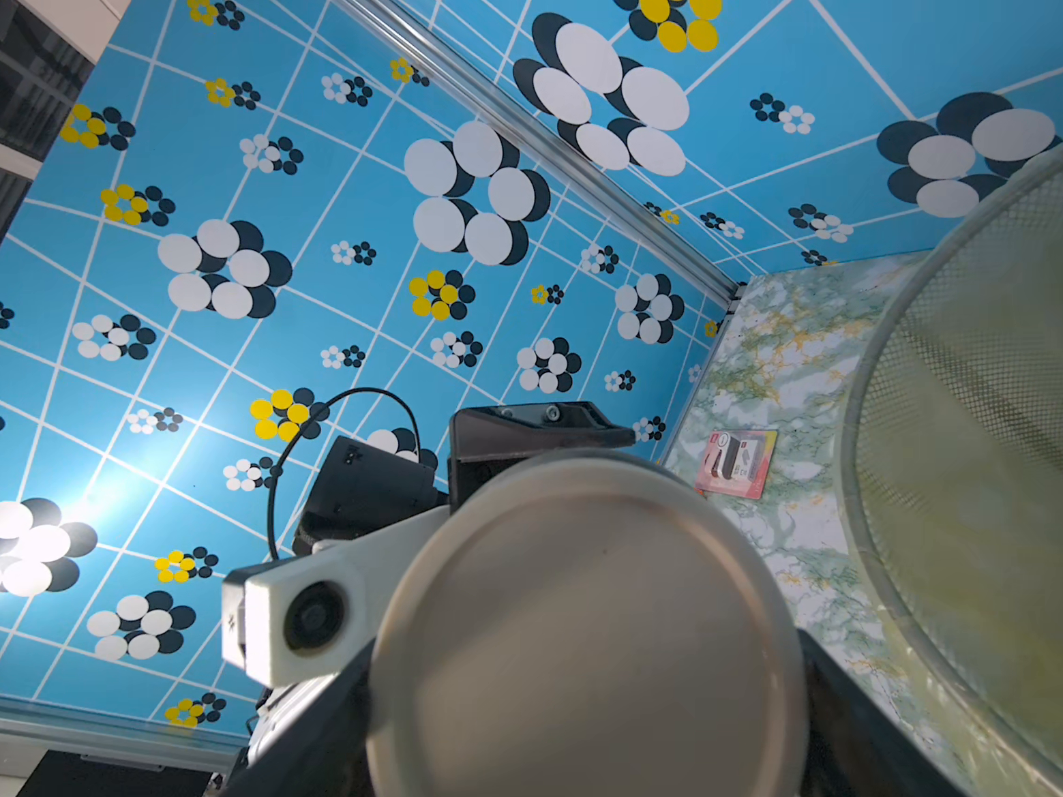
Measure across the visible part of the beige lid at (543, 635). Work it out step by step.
True size ≈ 7.3 cm
Opposite edges: (379, 635), (796, 635)
Apparent size = 796 − 379 = 417 px
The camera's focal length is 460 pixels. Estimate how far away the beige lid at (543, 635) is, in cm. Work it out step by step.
Depth = focal length × true size ÷ apparent size = 460 × 7.3 ÷ 417 = 8.1 cm
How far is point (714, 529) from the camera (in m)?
0.083
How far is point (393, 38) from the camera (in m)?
0.673
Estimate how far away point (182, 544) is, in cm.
68.7
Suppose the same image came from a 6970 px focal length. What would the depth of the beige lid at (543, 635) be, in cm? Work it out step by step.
Depth = focal length × true size ÷ apparent size = 6970 × 7.3 ÷ 417 = 122.0 cm
